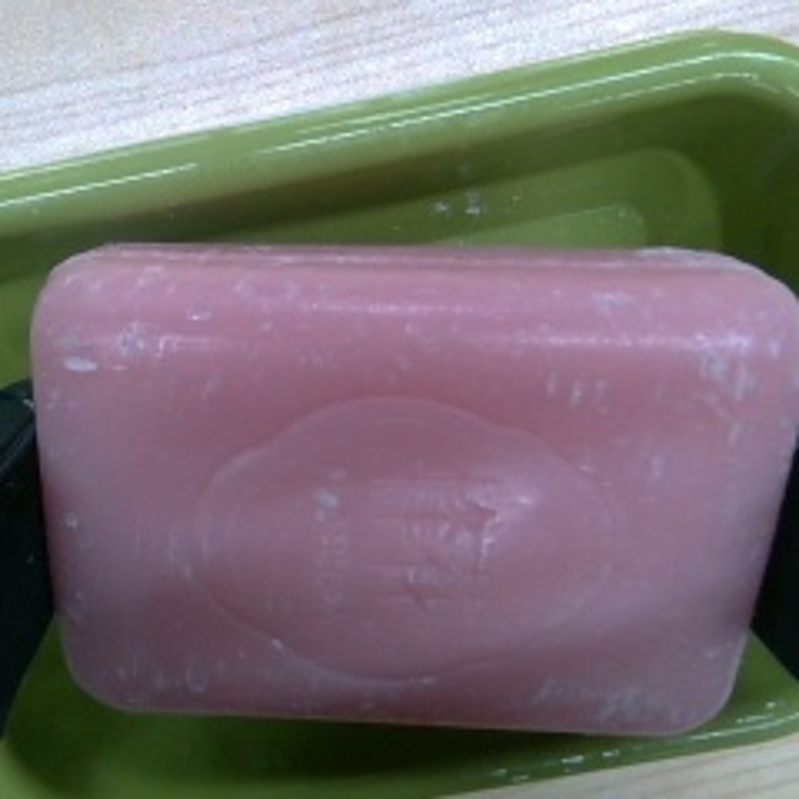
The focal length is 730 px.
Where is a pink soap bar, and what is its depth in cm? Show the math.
Location: (417, 457)
Edges: (46, 483), (781, 493)
Span in pixels = √((781 - 46)² + (493 - 483)²) = 735 px
True span ≈ 7.3 cm
Distance from the camera = focal length · true span / span in pixels = 730 · 7.3 / 735 = 7.3 cm
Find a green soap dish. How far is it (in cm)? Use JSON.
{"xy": [697, 141], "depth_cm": 9.5}
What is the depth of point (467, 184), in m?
0.10
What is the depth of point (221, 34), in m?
0.12
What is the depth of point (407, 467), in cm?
6.9
